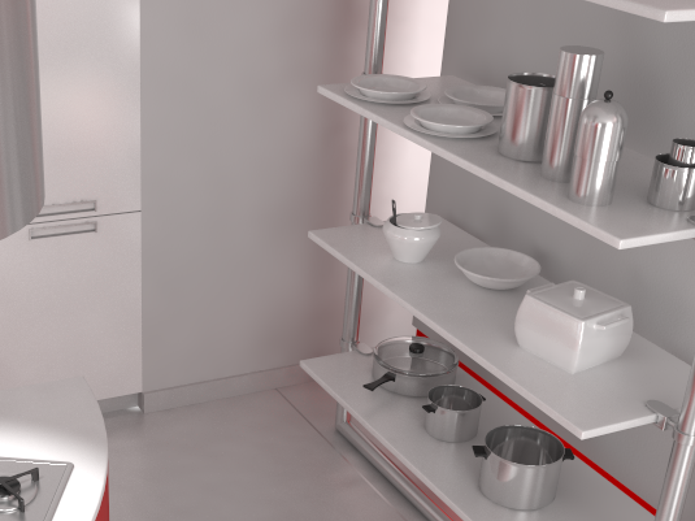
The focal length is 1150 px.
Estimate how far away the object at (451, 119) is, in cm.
339.7
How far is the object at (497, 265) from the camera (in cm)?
366.9
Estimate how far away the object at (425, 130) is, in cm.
340.3
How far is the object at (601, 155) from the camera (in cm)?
281.6
